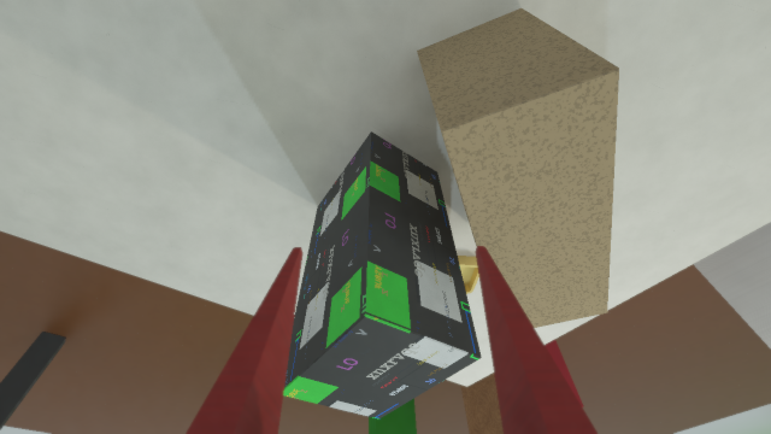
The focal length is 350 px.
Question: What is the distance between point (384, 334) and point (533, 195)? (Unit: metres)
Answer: 0.141 m

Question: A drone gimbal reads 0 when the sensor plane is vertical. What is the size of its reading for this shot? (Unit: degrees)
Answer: 50 deg

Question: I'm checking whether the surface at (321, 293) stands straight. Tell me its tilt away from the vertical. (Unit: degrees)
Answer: 0 deg

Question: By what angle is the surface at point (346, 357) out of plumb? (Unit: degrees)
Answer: 90 deg

